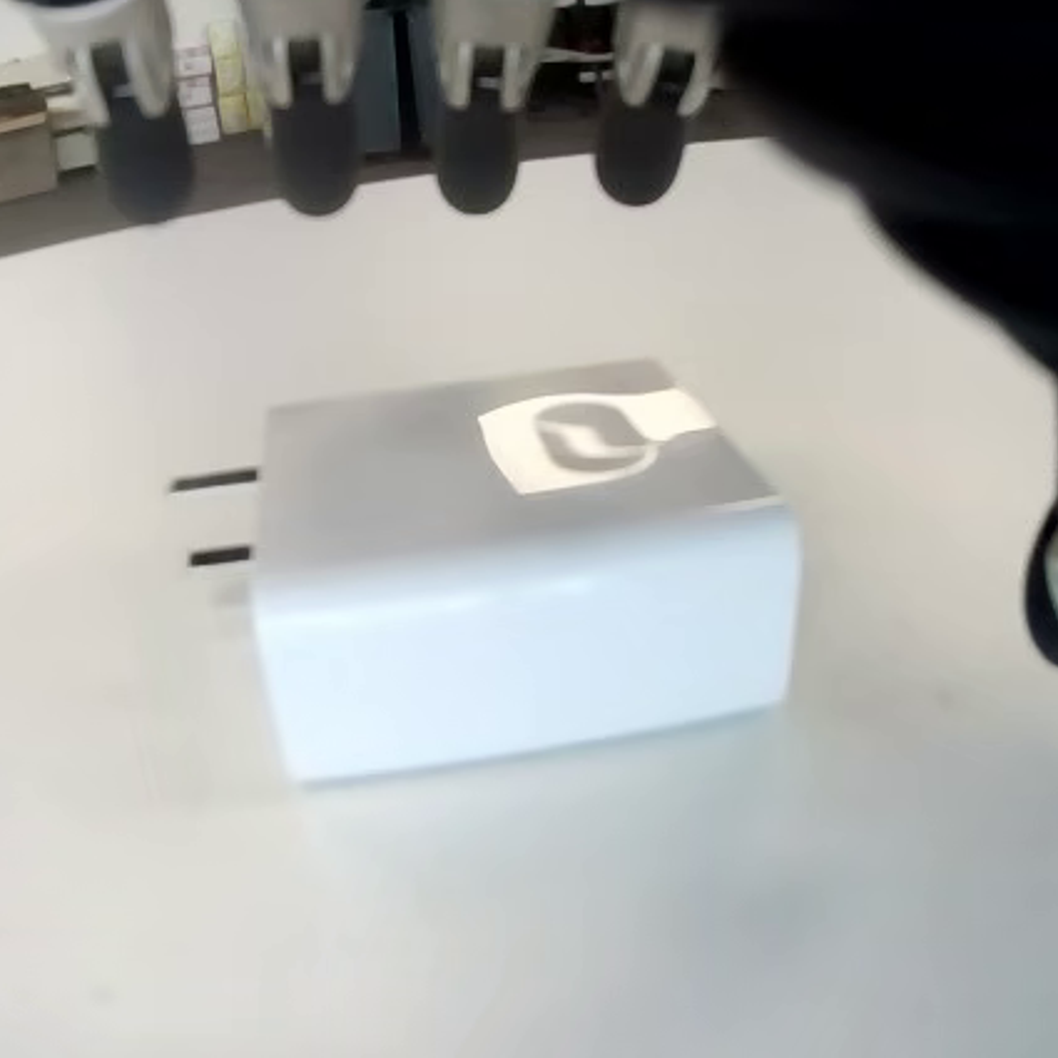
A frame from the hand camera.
open gripper how much for the charger at pixel 524,571 in inches?

The charger at pixel 524,571: about 2.5in.

